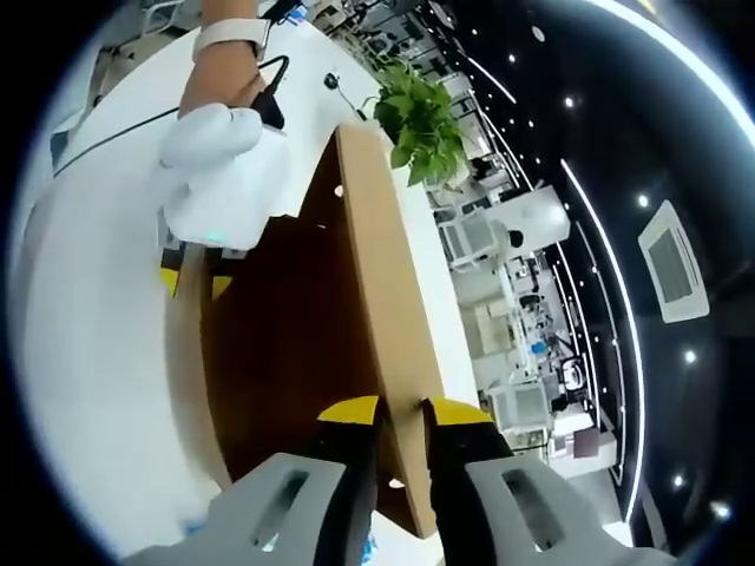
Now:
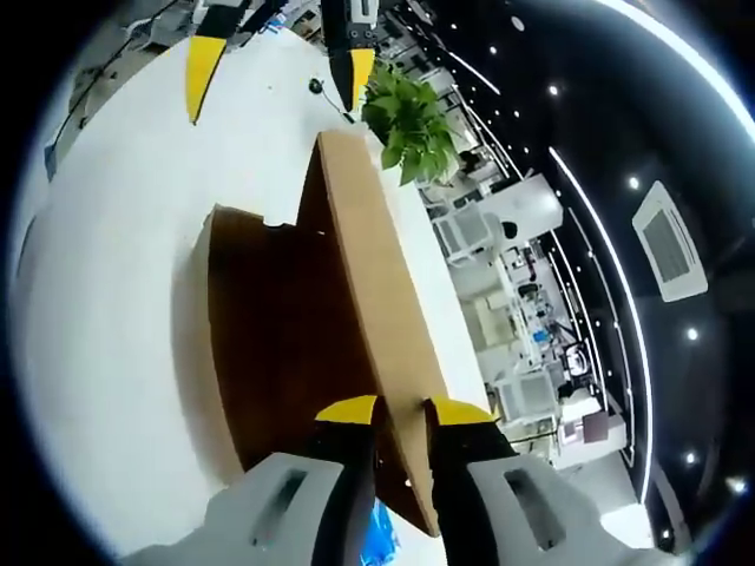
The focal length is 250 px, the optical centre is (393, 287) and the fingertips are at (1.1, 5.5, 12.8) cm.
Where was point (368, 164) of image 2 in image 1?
[382, 160]
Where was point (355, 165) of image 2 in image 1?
[370, 159]
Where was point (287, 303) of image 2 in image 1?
[282, 295]
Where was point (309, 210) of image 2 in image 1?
[315, 201]
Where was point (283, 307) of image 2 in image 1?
[278, 298]
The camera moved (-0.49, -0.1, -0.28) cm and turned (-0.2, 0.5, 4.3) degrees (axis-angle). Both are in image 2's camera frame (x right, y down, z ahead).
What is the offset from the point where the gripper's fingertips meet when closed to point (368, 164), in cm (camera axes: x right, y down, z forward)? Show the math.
Match in image 1: (382, 160)
Lens distortion: small
Corrected for the turn = (382, 160) rotated by (0.2, -0.5, -4.3) degrees = (370, 160)
Shift in y = 160 - 164 = -4 px, too small to triangulate
Estimated depth ≈ 16.5 cm
Right of the camera ≈ -1.8 cm
Down from the camera ≈ -8.9 cm
From the fingertips = (right, down, depth) - fingertips = (-1.8, -8.9, 16.5) - (1.1, 5.5, 12.8) = (-2.9, -14.4, 3.7) cm
Would the fingertips close on that exact spot? no
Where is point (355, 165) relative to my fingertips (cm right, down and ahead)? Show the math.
Match in image 1: (370, 159)
Lens distortion: small
Corrected for the turn = (370, 159) rotated by (0.2, -0.5, -4.3) degrees = (358, 160)
Shift in y = 160 - 165 = -5 px, too small to triangulate
Estimated depth ≈ 15.9 cm
Right of the camera ≈ -2.7 cm
Down from the camera ≈ -8.6 cm
From the fingertips = (right, down, depth) - fingertips = (-2.7, -8.6, 15.9) - (1.1, 5.5, 12.8) = (-3.8, -14.1, 3.1) cm
Would the fingertips close on that exact spot? no
